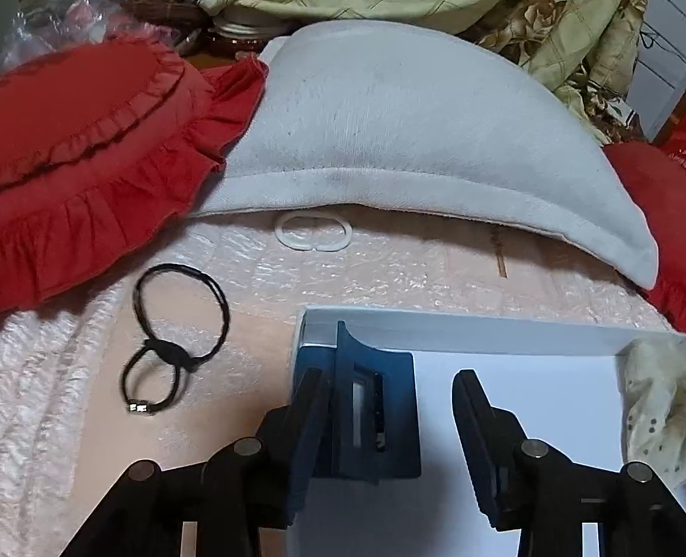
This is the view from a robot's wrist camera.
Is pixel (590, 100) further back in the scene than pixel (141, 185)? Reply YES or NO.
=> YES
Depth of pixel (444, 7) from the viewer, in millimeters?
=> roughly 464 mm
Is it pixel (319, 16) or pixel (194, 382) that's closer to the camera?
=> pixel (194, 382)
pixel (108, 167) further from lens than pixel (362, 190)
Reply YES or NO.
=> NO
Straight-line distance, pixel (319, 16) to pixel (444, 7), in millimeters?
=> roughly 205 mm
